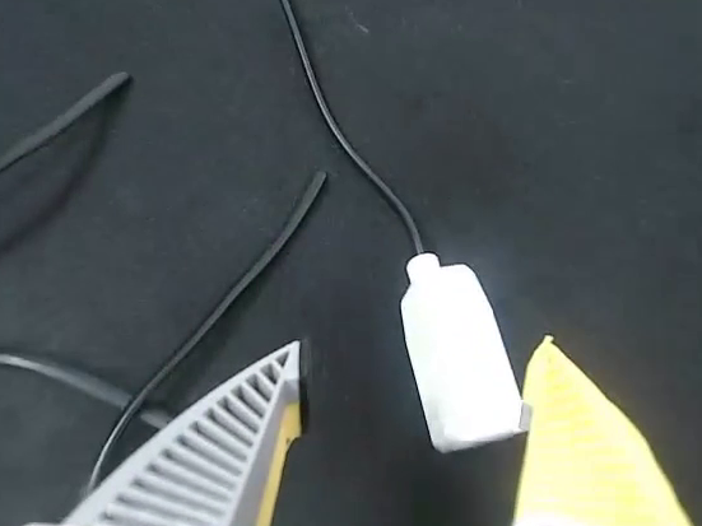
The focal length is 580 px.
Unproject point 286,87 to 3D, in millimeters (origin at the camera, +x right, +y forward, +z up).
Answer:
(-24, 217, 66)

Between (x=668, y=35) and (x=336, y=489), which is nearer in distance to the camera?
(x=336, y=489)

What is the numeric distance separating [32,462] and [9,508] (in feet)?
0.042

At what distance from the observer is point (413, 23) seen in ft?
0.772

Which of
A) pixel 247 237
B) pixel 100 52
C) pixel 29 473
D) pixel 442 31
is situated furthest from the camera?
pixel 442 31

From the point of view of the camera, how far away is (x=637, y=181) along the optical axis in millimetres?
219

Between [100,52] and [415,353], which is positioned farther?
[100,52]

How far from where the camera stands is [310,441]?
0.564 feet

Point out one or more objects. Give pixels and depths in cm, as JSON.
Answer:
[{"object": "loose white plug", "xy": [456, 354], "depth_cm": 16.5}]

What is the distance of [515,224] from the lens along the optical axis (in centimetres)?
20.7

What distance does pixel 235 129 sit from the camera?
0.682ft

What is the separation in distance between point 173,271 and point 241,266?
2.2cm

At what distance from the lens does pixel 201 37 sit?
0.725 ft

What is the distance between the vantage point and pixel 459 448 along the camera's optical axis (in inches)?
6.94

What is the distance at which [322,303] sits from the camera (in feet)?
0.616

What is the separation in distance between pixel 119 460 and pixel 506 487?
11.3 centimetres

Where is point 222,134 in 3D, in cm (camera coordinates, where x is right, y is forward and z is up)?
(-4.6, 20.7, 4.6)

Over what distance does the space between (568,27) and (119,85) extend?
7.08 inches
